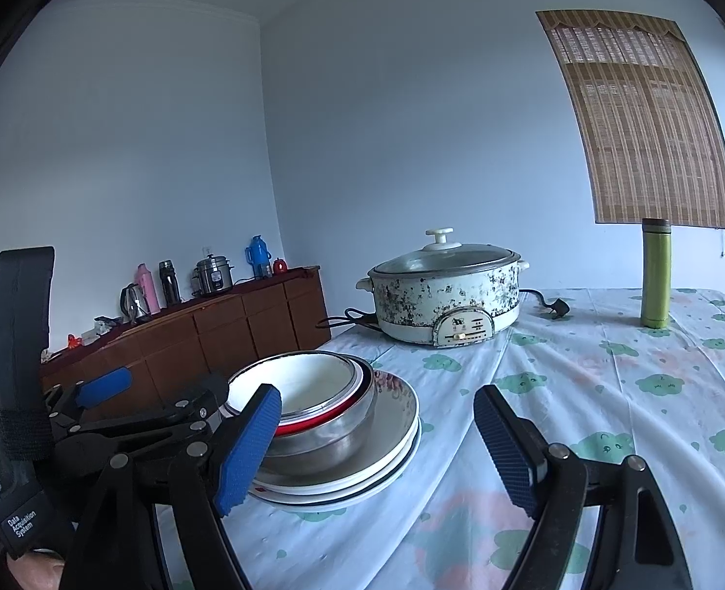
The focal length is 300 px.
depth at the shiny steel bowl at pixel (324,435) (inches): 7
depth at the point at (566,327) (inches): 17
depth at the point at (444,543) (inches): 5
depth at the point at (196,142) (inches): 77
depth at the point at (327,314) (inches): 105
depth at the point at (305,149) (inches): 92
